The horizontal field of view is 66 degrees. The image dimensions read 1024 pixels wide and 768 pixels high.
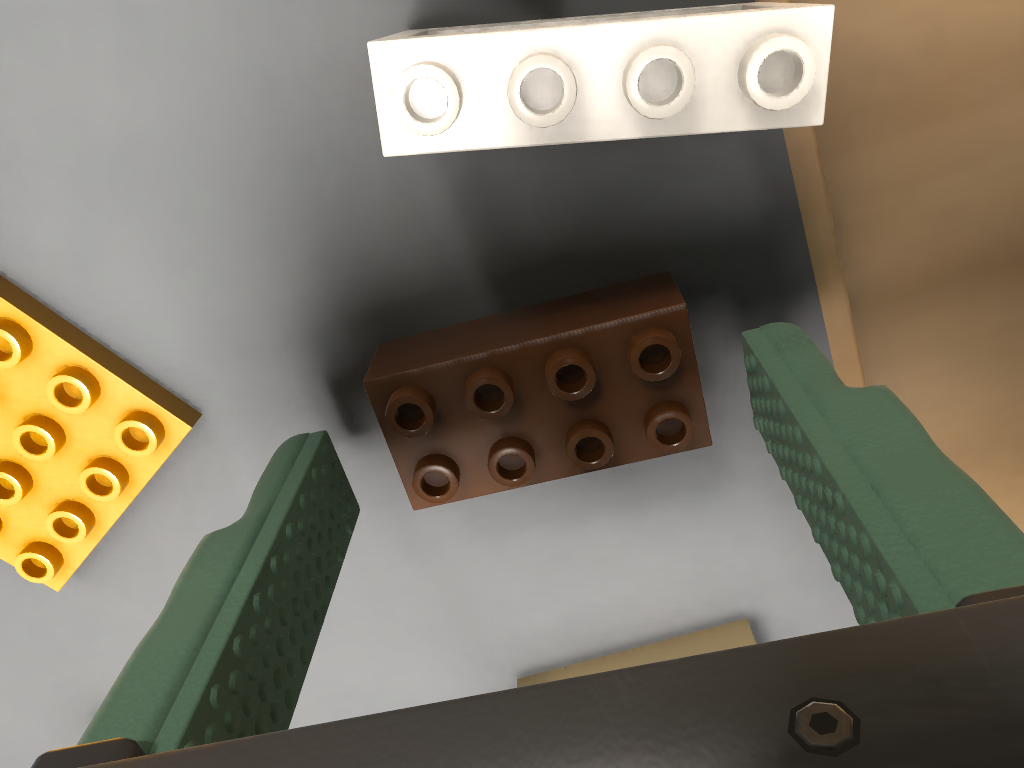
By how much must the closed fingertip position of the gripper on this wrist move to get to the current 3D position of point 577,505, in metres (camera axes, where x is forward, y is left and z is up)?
(0.035, -0.010, -0.021)

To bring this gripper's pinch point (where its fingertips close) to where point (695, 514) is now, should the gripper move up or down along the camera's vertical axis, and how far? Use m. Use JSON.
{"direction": "down", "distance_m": 0.023}

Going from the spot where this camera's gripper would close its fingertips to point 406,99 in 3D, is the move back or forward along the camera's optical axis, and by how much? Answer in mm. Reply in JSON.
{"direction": "back", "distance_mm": 43}

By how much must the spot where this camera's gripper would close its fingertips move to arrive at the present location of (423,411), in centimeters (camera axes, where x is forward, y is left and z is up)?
(-0.1, 2.2, 0.3)

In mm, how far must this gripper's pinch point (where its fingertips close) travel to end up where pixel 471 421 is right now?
14

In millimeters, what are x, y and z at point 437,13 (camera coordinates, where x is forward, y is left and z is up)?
(141, 13, 67)

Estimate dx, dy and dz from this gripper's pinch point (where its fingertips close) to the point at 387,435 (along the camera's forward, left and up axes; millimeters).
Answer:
(6, 30, -2)

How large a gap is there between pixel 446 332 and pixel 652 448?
0.160 ft

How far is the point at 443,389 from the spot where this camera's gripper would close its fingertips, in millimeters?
20

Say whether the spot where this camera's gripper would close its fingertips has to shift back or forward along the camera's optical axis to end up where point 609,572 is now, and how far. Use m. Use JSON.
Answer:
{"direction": "forward", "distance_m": 0.044}

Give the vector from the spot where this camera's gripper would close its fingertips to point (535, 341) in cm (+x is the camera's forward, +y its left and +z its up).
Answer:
(-0.4, 0.1, 1.6)

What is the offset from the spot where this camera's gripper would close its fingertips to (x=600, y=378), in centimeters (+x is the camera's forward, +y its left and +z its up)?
(-0.1, -1.2, 0.9)

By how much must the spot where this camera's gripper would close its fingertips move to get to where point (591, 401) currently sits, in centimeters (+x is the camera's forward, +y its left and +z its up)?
(0.2, -1.0, 0.5)

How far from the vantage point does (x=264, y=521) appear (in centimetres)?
12.7

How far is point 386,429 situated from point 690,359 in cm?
6.1

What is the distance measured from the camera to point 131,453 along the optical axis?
17.2 cm

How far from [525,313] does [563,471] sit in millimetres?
33

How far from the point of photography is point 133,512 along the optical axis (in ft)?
0.628

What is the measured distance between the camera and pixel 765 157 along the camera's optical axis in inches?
5.95

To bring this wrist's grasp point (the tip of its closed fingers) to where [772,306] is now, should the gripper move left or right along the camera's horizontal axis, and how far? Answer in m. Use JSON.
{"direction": "right", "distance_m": 0.049}
